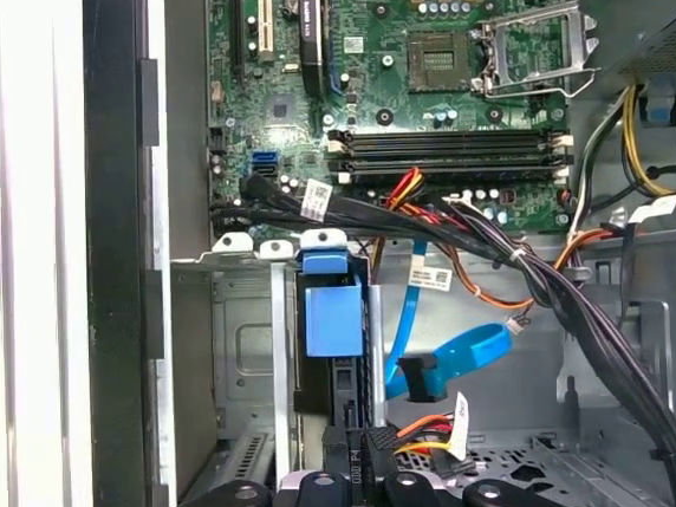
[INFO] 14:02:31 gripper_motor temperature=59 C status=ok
Question: how far is it the point @ <331, 316> to the black plug @ <368, 435>
Reply in plain English.
Answer: The black plug @ <368, 435> lies at a distance from the point @ <331, 316> of about 46 mm.

Question: Distance of the motherboard @ <424, 98> from the lens? Reply in plain English.
Answer: In this image, the depth of the motherboard @ <424, 98> is roughly 326 mm.

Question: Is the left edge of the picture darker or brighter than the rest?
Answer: Brighter, nearly white

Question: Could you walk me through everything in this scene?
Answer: An open computer case fills the view, with a green circuit board at the top holding an open processor socket and black memory slots. Bundles of black, red, orange and yellow wires run across the middle, and a bright blue cable curls over the bare metal below. A blue-topped part sits in a metal bay near the center, and dark gripper parts show along the bottom edge.

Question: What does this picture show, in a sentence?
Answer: It shows the inside of an opened desktop computer, with a green motherboard, bundled wires and a blue cable, seen from above a gripper.

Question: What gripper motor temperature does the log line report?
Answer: 59 C

Question: How far into the scene is the black plug @ <368, 435>, counting from the camera? Reply in plain English.
Answer: Measured from the camera, the black plug @ <368, 435> is 151 mm away.

